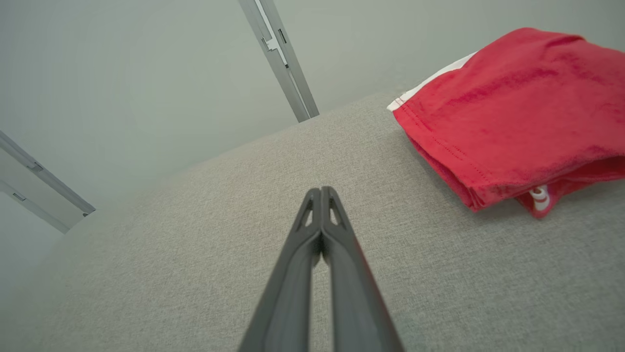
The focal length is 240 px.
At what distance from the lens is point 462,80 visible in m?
0.219

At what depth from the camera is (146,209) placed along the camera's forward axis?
0.422 metres

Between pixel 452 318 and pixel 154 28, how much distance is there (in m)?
0.836

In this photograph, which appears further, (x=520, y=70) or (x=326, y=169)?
(x=326, y=169)

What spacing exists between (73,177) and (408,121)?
124.8cm

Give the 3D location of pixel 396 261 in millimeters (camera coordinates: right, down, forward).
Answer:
(65, 68, 183)

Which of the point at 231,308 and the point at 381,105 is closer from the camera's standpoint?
the point at 231,308

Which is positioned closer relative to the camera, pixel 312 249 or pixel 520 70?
pixel 312 249

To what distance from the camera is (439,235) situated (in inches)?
7.30

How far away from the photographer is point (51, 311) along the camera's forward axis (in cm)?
31.0

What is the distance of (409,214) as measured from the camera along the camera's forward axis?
208 mm

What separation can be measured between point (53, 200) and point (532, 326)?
1404mm

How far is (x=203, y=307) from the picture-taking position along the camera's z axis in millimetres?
219

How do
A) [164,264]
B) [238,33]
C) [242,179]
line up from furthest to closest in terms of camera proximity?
[238,33]
[242,179]
[164,264]

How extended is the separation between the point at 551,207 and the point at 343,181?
0.558ft

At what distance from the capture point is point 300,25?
0.626 meters

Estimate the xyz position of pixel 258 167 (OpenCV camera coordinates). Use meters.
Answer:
(-0.081, -0.008, 0.370)

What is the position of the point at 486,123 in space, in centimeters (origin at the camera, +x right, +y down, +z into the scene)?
(13.7, -3.9, 18.6)

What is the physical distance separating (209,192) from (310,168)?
0.168 meters

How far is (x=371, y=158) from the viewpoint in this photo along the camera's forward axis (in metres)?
0.282

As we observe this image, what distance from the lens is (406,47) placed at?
0.650 metres

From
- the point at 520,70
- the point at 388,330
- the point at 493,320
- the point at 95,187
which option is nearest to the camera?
the point at 388,330

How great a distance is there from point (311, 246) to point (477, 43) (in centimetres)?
80.7
